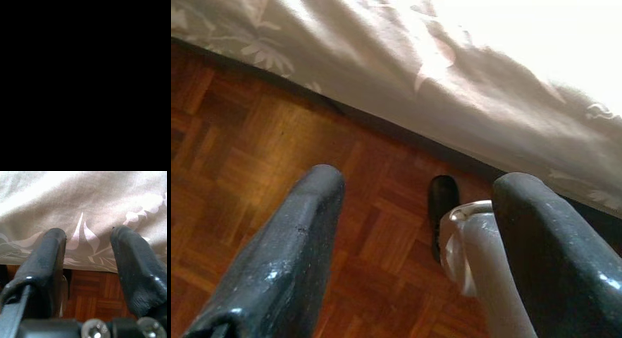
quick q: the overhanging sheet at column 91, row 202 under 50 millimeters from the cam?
nope
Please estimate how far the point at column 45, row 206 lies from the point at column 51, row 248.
58 millimeters
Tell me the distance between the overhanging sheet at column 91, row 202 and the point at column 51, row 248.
64 millimeters
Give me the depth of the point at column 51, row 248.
69 millimeters
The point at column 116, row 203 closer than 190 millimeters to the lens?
yep
